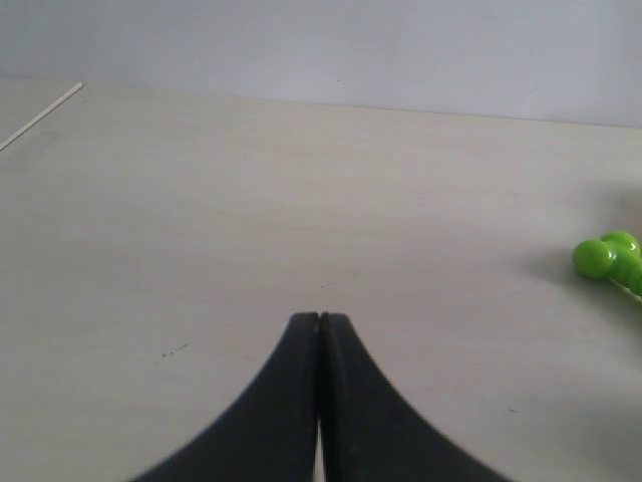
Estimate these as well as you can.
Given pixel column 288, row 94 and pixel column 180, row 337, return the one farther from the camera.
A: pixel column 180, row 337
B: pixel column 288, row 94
B
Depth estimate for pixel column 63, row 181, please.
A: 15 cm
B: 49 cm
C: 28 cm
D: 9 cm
B
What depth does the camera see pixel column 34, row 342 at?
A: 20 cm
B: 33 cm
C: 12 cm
B
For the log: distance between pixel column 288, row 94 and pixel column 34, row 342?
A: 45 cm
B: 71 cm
A
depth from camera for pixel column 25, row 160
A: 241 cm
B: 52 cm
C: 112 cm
B
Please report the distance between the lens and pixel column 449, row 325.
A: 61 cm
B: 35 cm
B
